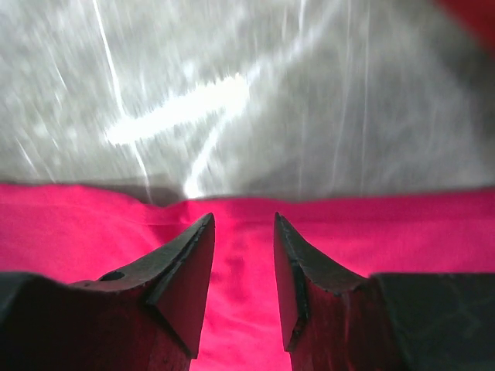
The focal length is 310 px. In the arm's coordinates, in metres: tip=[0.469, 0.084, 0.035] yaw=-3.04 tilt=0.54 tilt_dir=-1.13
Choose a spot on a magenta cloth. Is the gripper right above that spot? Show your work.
Magenta cloth: at (67, 233)
Where the gripper would land: (251, 204)
Error right in the image ≈ -0.122 m
Error up in the image ≈ -0.030 m
Image right, in the arm's axes = (cos(yaw), sin(yaw)) = (cos(-3.04), sin(-3.04)) = (-0.995, -0.101)
Image up, in the arm's axes = (-sin(yaw), cos(yaw)) = (0.101, -0.995)
Move = error right × image right + error up × image up = -0.122 × (-0.995, -0.101) + (-0.030) × (0.101, -0.995) = (0.118, 0.042) m
Target = tip + move = (0.469, 0.084) + (0.118, 0.042) = (0.587, 0.126) m
Distance to move = √(0.118² + 0.042²) = 0.125 m
Lined up (within 0.02 m)? 0.125 ≥ 0.02, so no
